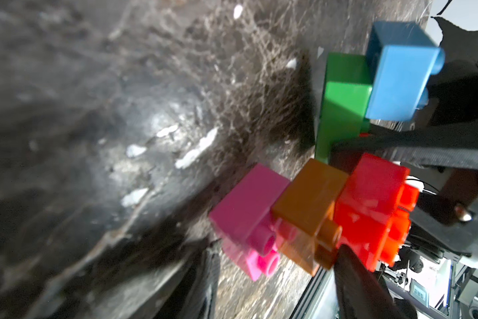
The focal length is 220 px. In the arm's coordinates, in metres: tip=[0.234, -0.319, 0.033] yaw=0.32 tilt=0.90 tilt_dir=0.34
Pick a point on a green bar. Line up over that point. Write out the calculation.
Green bar: pixel (349, 82)
Where the gripper would land: (271, 254)
Error right in the image ~ 0.046 m
Error up in the image ~ 0.060 m
Image right, in the arm's axes = (cos(yaw), sin(yaw)) = (cos(0.32), sin(0.32)) = (0.949, 0.315)
Image up, in the arm's axes = (-sin(yaw), cos(yaw)) = (-0.315, 0.949)
Move = error right * image right + error up * image up = 0.046 * (0.949, 0.315) + 0.060 * (-0.315, 0.949) = (0.025, 0.071) m
New position = tip + move = (0.234, -0.319) + (0.025, 0.071) = (0.259, -0.248) m
Length of the move = sqrt(0.025**2 + 0.071**2) = 0.075 m
Already lined up (within 0.02 m)? 0.075 >= 0.02, so no
